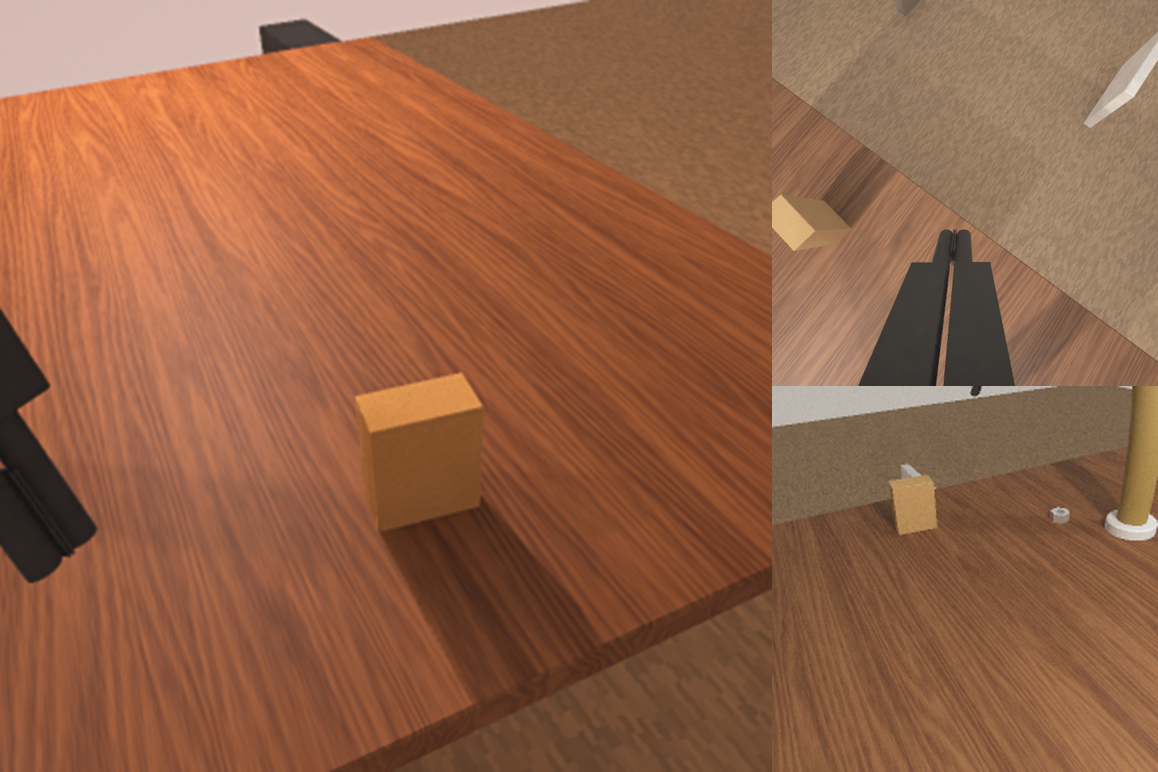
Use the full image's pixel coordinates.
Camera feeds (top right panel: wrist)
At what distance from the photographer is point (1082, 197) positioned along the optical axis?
125.1 cm

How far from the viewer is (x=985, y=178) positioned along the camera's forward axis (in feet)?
4.098

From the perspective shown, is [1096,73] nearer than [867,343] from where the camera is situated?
No

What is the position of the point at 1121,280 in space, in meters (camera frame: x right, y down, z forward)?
(0.924, 0.520, 1.186)

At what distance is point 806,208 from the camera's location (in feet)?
1.009

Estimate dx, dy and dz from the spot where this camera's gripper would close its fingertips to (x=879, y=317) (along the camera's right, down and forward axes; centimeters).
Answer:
(-14.2, 18.0, 16.8)

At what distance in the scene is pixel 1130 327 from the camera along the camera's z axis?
1.151m

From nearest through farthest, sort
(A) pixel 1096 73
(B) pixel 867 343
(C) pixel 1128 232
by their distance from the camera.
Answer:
(B) pixel 867 343 < (C) pixel 1128 232 < (A) pixel 1096 73

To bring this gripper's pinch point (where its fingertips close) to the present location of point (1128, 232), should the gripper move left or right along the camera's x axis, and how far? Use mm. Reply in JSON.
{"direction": "right", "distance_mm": 1013}

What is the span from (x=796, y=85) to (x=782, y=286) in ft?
4.897

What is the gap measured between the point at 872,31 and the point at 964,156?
3.571 ft

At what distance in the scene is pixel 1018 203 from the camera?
1233mm

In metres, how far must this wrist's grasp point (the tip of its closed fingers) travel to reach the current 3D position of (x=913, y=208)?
0.217

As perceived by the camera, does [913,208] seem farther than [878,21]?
No

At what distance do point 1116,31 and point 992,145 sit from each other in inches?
48.97

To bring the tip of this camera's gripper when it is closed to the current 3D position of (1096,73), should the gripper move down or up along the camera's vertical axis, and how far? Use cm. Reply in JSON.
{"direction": "up", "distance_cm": 85.6}

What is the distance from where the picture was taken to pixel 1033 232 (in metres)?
1.211

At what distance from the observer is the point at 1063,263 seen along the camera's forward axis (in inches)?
46.85

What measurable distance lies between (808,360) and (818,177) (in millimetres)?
318

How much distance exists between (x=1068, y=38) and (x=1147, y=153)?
956mm

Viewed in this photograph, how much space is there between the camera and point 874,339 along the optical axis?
34.8cm

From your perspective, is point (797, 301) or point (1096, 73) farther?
point (1096, 73)

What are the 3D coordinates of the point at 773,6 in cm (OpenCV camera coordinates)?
(-132.0, -128.2, 137.7)

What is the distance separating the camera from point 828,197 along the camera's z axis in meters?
0.380

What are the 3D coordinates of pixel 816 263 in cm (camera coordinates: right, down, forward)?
(-26.9, 12.7, 36.3)

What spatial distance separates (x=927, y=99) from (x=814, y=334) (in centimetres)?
129.2

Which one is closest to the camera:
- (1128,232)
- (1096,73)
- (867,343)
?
(867,343)
